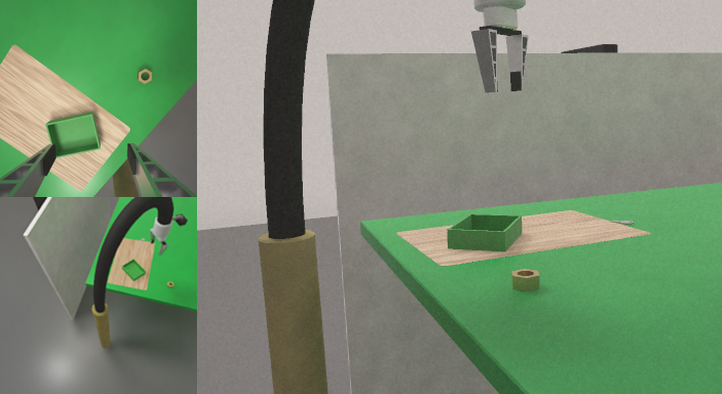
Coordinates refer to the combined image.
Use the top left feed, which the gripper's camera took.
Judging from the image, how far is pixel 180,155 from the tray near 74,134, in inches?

About 47.8 inches.

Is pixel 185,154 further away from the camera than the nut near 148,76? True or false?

True.

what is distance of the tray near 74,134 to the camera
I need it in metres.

About 0.399 metres.

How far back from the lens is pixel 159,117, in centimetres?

About 38.8 centimetres.

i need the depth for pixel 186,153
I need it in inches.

About 49.2 inches.

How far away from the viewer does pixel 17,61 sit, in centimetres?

About 38.0 centimetres.

